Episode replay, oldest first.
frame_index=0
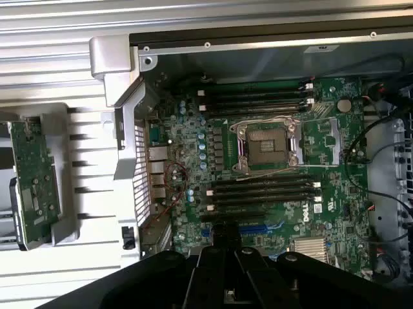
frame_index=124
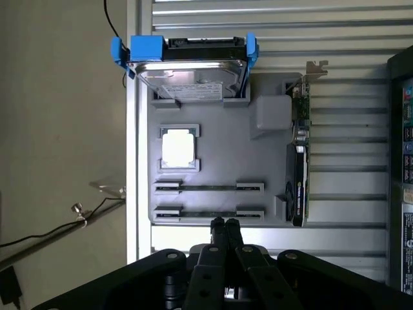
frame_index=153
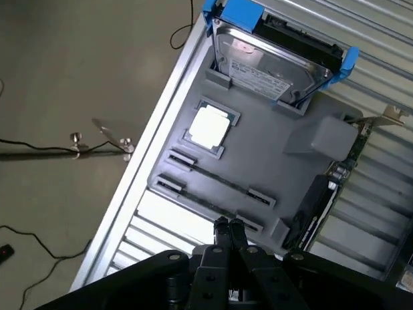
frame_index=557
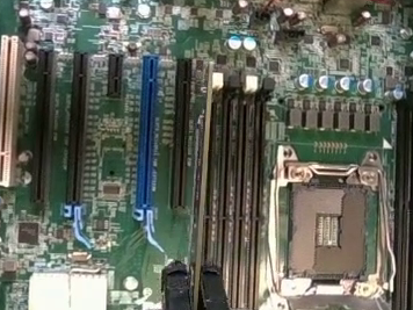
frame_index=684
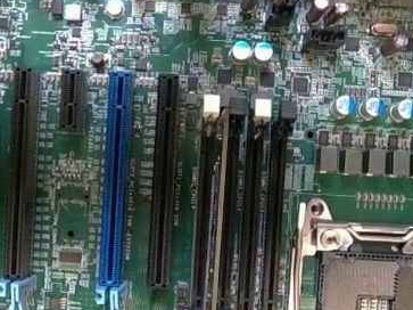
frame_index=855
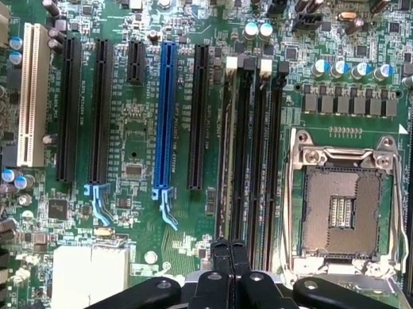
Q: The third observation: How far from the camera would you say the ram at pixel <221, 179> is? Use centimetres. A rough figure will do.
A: 34
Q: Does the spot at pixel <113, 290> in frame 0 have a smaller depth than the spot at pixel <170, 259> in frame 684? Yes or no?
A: Yes
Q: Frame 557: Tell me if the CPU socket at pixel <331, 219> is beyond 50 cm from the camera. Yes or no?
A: No
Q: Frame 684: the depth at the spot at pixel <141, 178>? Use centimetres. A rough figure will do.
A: 19
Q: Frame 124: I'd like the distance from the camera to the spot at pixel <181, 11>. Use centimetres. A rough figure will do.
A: 36
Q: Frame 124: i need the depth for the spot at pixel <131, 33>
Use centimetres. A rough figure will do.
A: 36
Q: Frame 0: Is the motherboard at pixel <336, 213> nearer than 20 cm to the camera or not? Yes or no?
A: No
